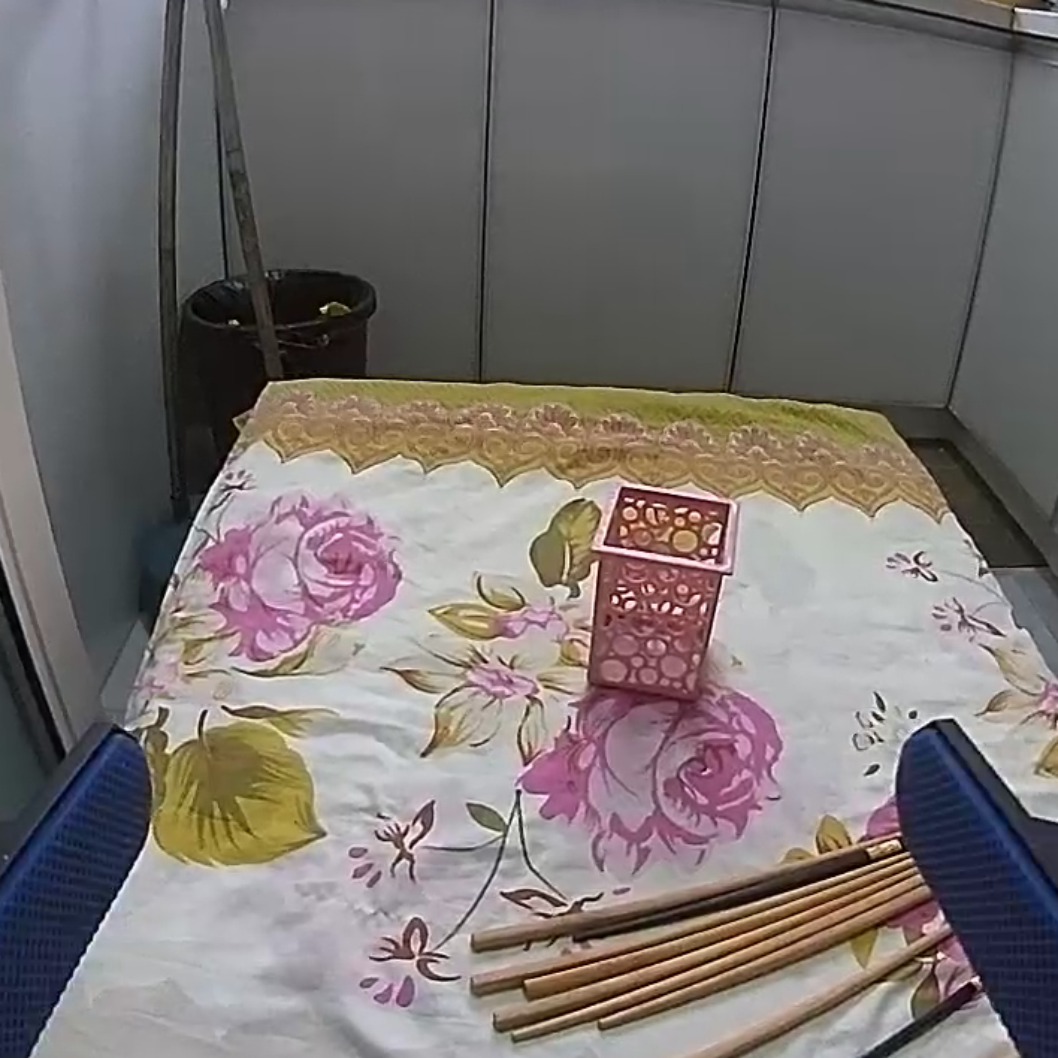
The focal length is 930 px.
Operator: Along whichever side is longest, how long is the pink lattice holder @ column 674, row 576? Reply in plain English.
Robot: The real-world length of the pink lattice holder @ column 674, row 576 comes to approximately 12.1 centimeters.
Operator: 3.7 centimeters wide hole, the pink lattice holder @ column 674, row 576 pass or not
Robot: No.
Operator: Which has the larger distance to the camera, the pink lattice holder @ column 674, row 576 or the black bin @ column 209, row 374? Reply in plain English.
Robot: Checking the pink lattice holder @ column 674, row 576 against the black bin @ column 209, row 374, the farther from the camera turns out to be the black bin.
Operator: Work out how far the black chopstick @ column 940, row 1007 is from the camera's viewpoint. Reply in plain English.
Robot: The depth of the black chopstick @ column 940, row 1007 is 34.3 centimeters.
